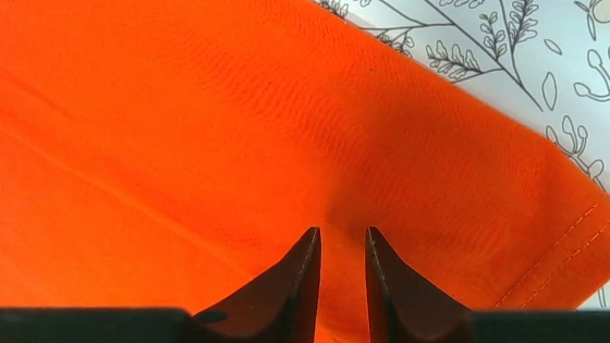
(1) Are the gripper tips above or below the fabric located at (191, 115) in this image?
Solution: Below
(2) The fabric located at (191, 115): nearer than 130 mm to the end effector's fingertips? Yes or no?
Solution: Yes
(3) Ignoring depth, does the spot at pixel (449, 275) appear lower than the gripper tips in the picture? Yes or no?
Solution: Yes
